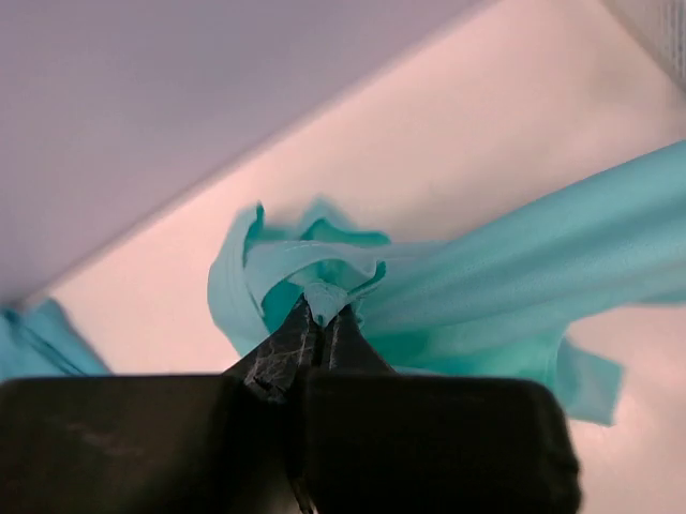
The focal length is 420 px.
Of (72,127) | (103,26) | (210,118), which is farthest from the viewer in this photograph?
(210,118)

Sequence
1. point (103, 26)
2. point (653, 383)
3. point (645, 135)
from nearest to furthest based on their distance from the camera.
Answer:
point (103, 26) < point (653, 383) < point (645, 135)

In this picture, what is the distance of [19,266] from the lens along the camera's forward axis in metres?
0.38

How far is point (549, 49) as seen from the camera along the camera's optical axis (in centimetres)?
49.0

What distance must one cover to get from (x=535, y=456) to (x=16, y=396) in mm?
40

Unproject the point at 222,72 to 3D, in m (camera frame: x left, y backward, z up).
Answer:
(0.094, -0.326, 0.147)

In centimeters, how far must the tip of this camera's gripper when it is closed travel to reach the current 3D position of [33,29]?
22.0

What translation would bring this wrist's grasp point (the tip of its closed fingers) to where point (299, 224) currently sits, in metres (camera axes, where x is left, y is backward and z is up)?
(0.040, -0.302, 0.056)

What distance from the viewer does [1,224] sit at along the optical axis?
0.32 m

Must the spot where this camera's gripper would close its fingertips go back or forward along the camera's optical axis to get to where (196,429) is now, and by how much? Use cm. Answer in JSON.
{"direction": "back", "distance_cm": 11.6}

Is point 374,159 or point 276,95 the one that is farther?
point 374,159

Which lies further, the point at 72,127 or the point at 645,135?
the point at 645,135

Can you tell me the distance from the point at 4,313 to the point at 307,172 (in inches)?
13.11

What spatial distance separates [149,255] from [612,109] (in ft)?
1.77

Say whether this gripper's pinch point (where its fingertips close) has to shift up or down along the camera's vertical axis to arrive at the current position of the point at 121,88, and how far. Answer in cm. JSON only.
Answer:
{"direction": "up", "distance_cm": 13.4}

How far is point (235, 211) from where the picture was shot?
1.491 ft

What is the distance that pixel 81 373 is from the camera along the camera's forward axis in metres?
0.41

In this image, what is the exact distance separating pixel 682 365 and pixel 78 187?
0.58 m

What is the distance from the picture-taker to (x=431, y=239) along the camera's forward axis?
1.461 ft

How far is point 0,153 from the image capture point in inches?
10.64

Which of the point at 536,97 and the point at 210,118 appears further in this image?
the point at 536,97

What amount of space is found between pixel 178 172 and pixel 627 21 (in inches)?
20.89

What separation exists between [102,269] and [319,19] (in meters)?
0.33

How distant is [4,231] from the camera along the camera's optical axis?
1.086ft

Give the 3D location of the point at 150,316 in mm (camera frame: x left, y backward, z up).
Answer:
(199, -433, -57)

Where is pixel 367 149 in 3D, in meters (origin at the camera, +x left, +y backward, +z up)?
(-0.027, -0.467, 0.124)

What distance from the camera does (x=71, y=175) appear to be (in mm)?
322
